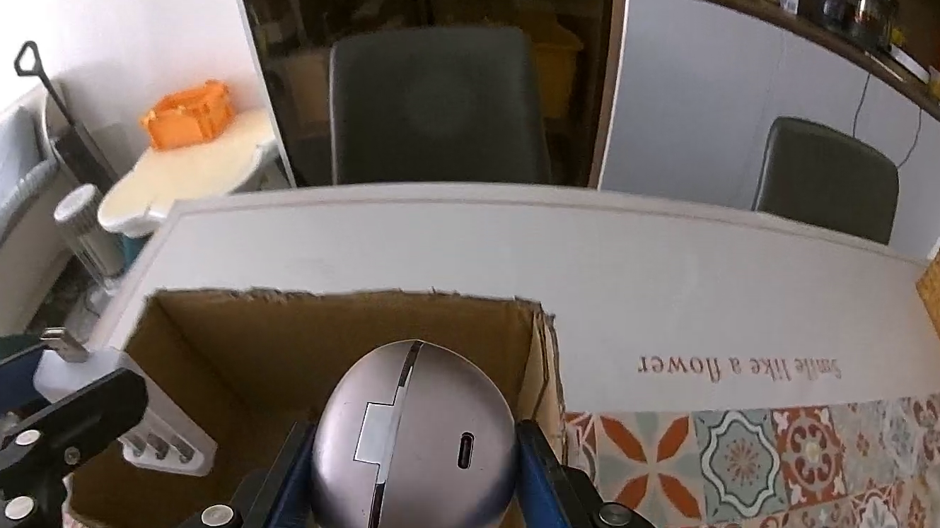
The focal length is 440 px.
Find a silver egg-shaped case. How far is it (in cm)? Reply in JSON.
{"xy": [413, 464], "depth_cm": 9.3}
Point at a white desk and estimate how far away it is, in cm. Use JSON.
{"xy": [622, 259], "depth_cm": 42.4}
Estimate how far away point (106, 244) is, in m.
1.238
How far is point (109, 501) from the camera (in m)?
0.183
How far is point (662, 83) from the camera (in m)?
0.711
